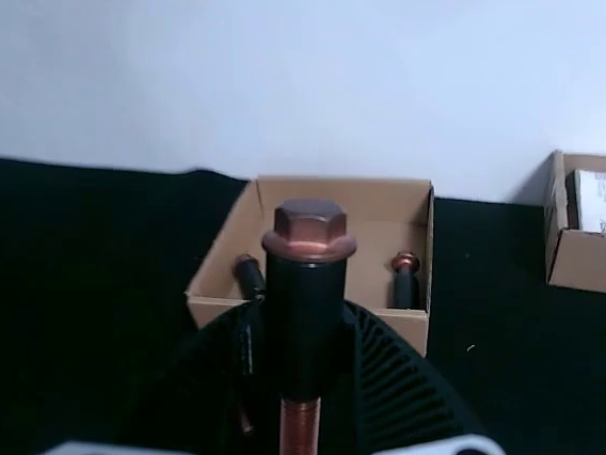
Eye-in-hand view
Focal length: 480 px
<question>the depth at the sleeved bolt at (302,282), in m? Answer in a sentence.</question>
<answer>Relative to the camera, the sleeved bolt at (302,282) sits at a depth of 0.108 metres.</answer>
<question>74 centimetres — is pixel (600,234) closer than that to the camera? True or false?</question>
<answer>True.</answer>
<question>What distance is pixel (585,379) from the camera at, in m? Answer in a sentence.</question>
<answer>The depth of pixel (585,379) is 0.273 metres.</answer>
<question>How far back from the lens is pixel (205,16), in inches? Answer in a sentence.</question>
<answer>The estimated depth of pixel (205,16) from the camera is 15.9 inches.</answer>
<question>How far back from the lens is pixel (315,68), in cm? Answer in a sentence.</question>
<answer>Pixel (315,68) has a depth from the camera of 40.3 centimetres.</answer>
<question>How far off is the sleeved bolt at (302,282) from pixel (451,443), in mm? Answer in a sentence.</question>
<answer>The distance separating pixel (451,443) and the sleeved bolt at (302,282) is roughly 44 millimetres.</answer>
